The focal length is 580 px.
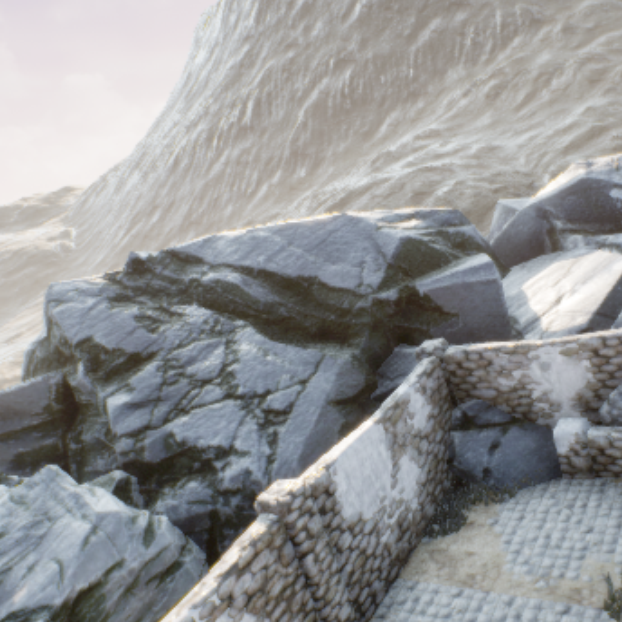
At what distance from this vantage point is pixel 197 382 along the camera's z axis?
1581 centimetres

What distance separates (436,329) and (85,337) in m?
10.3

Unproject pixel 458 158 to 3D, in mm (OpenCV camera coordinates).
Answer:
(12999, -13390, 48516)

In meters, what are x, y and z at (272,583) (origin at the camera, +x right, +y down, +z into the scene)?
(-0.51, 4.14, 9.26)

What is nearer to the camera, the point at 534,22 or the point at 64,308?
the point at 64,308

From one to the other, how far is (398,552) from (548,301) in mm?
8535

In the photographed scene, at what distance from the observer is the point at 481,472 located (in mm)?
13183

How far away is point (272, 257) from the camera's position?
18.6 meters

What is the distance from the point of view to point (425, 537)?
1249cm

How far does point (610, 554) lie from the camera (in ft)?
32.8

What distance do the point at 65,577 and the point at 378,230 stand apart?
12.2 metres

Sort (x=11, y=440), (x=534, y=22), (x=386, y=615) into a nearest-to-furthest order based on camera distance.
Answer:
(x=386, y=615), (x=11, y=440), (x=534, y=22)

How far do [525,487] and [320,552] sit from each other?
5452mm

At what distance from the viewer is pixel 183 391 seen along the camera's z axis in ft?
51.7

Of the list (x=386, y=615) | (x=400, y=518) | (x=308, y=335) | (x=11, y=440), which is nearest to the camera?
(x=386, y=615)

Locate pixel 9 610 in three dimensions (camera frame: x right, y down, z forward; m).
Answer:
(-5.04, 5.11, 11.18)

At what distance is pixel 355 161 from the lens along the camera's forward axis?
74303 millimetres

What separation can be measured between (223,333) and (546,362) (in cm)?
889

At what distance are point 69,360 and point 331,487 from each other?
11.9m

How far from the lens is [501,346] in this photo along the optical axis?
13.2m

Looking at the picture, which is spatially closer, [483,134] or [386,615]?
[386,615]

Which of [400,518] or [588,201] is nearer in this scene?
[400,518]

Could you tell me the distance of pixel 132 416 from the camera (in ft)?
51.3
